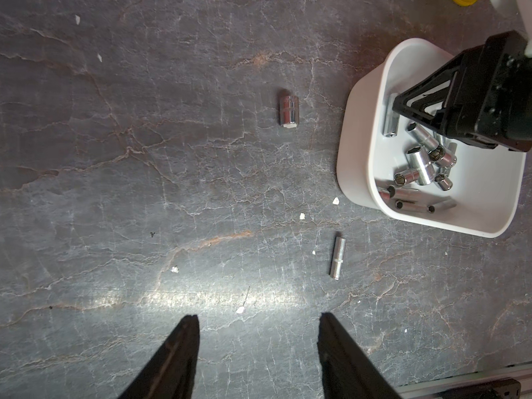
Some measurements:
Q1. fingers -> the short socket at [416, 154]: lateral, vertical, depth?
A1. 8.0 inches right / 0.2 inches up / 8.5 inches forward.

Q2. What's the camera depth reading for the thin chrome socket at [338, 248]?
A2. 10.4 inches.

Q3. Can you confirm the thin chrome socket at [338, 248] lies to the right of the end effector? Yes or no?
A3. Yes.

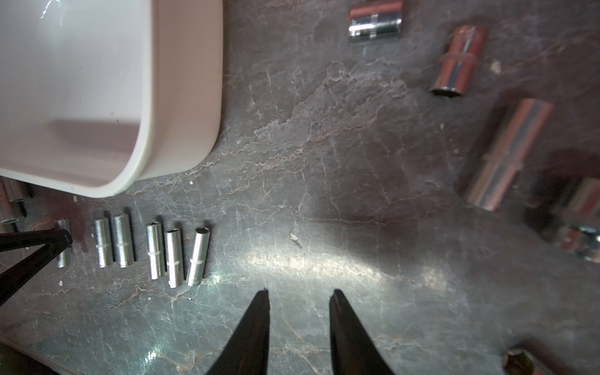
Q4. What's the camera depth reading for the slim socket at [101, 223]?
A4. 8.2 inches.

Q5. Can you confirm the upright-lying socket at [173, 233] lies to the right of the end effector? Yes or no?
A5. No.

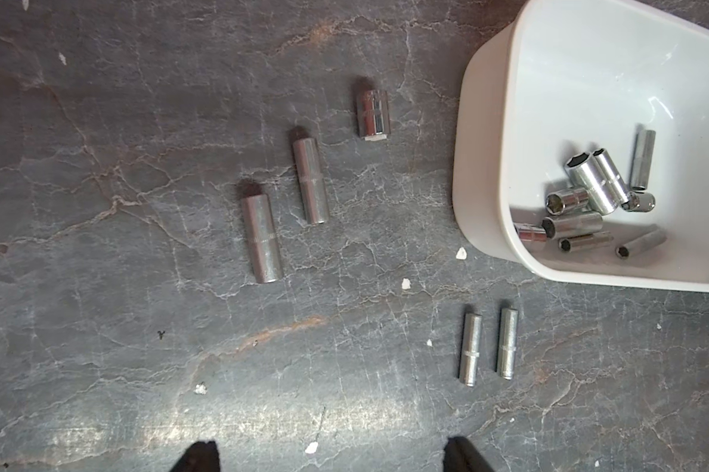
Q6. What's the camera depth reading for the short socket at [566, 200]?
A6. 11.7 inches.

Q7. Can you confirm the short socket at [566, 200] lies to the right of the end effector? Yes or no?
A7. Yes.

